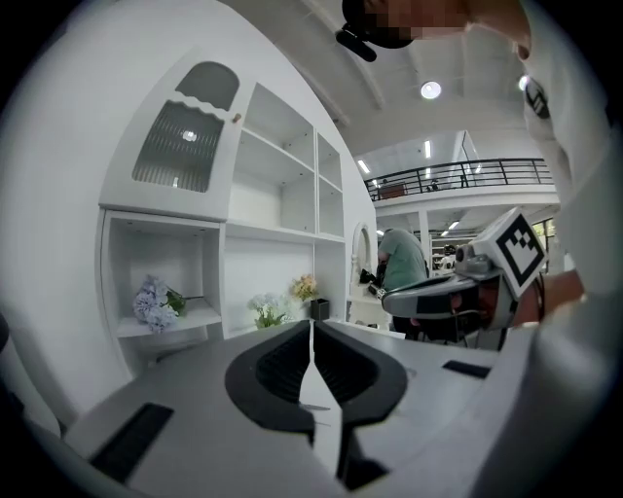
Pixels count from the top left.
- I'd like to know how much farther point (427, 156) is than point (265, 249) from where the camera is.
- 274.3 centimetres
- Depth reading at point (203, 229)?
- 33.8 centimetres
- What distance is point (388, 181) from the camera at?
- 407.3 centimetres
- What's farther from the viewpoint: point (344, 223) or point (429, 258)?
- point (429, 258)
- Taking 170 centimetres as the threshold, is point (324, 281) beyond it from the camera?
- no
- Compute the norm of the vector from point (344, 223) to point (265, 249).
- 49.2 centimetres
